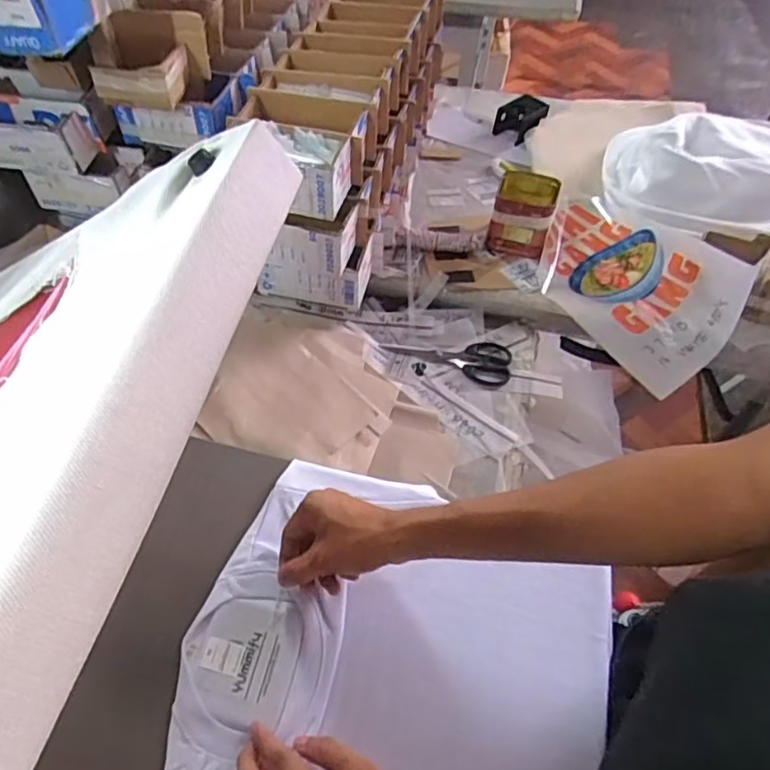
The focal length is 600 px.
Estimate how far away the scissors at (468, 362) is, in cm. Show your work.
Edge pixels: (380, 348), (508, 348)
Physical size across the view ≈ 18.0 cm
Size in pixels = 508 - 380 = 128 px
Depth = focal length × physical size / size in pixels = 600 × 18.0 / 128 = 84.4 cm
